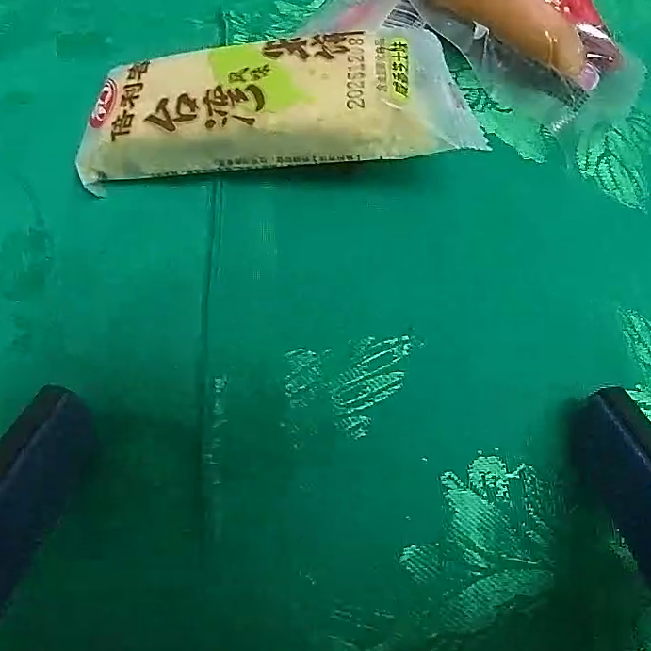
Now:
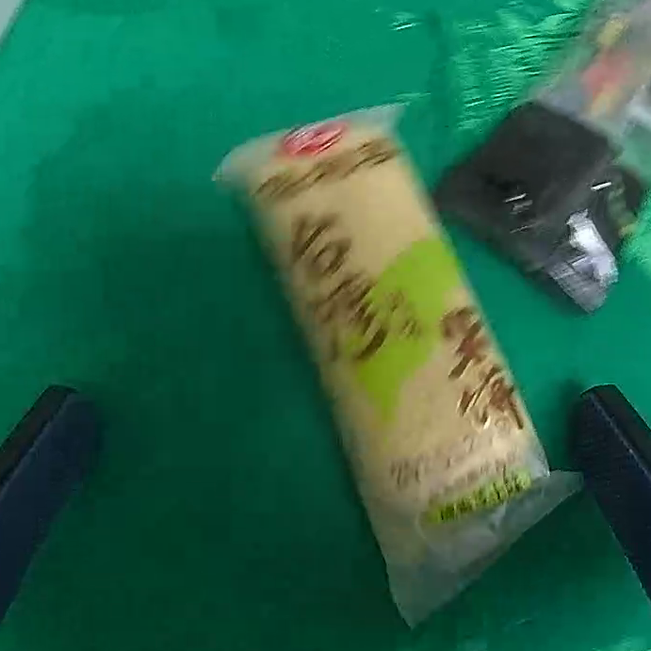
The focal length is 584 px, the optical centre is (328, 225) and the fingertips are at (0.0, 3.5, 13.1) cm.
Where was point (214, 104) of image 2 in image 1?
[64, 111]
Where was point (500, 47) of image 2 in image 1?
[270, 24]
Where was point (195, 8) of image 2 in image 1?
[48, 51]
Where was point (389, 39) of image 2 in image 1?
[187, 38]
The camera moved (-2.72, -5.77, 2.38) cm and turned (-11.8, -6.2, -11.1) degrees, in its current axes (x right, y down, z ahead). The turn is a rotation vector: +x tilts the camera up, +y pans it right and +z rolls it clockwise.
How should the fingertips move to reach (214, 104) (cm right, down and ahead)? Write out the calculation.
In image 1: (64, 111)
Lens distortion: too large to triangulate
Depth by eye ≈ 14.2 cm
Right of the camera = (x - centre x) × depth / focal length = (214 - 328) × 14.2 / 584 = -2.8 cm
Down from the camera = (y - centre y) × depth / focal length = (104 - 225) × 14.2 / 584 = -2.9 cm
From the fingertips = (right, down, depth) - fingertips = (-2.8, -2.9, 14.2) - (0.0, 3.5, 13.1) = (-2.8, -6.4, 1.1) cm
Between the fingers? no
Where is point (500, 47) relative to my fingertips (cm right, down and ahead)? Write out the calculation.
In image 1: (270, 24)
Lens distortion: large, but it mostly cancels out here
Corrected for the turn = (270, 24) rotated by (11.8, 6.2, 11.1) degrees = (387, -124)
Parallax in y = -124 - 47 = -171 px
Pixels from centre = -124 - 225 = -349 px
Depth = (focal length × move down - pixels from centre × move ahead) / parallax = (584 × (-5.77) - (-349) × 2.38) / (-171) = (-3369.68 - (-830.62)) / (-171) = -2539.06 / (-171) = 14.8 cm
Right of the camera ≈ 4.7 cm
Down from the camera ≈ -4.8 cm
From the fingertips = (right, down, depth) - fingertips = (4.7, -4.8, 14.8) - (0.0, 3.5, 13.1) = (4.7, -8.3, 1.7) cm
Between the fingers? no
